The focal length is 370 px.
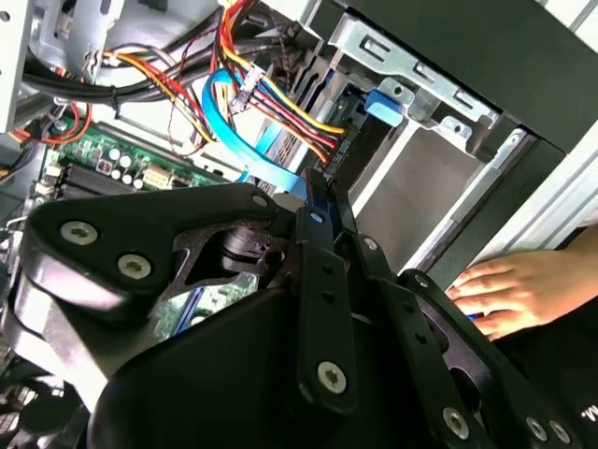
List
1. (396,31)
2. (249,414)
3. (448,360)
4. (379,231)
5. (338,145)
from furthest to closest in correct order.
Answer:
(379,231), (338,145), (396,31), (448,360), (249,414)

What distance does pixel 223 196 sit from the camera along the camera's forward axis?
104 mm

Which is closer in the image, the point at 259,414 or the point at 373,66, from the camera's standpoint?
the point at 259,414

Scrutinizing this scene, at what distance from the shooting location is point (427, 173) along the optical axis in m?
0.244

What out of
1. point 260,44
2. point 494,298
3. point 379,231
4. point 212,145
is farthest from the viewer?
point 494,298

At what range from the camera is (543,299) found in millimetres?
399

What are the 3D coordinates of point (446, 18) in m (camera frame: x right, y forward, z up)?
(0.054, 0.132, 0.074)

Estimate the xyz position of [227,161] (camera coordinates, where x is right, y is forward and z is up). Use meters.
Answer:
(-0.061, 0.321, 0.053)

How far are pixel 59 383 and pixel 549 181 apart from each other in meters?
0.518

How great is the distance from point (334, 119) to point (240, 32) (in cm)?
9.5

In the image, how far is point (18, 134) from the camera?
9.58 inches

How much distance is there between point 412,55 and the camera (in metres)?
0.141

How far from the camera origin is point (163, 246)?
0.251ft

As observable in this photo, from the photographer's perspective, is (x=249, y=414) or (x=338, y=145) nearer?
(x=249, y=414)

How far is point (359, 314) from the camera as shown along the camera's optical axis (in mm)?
99

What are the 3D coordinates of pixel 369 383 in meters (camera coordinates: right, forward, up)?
(0.015, 0.076, -0.033)

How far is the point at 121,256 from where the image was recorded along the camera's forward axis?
0.230ft

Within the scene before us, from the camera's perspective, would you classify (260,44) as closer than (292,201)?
No

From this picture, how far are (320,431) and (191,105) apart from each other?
20.9 cm

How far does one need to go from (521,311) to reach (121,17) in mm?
467

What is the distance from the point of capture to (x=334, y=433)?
6.2 cm

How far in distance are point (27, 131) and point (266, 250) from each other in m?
0.227

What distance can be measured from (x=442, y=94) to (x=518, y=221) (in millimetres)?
317
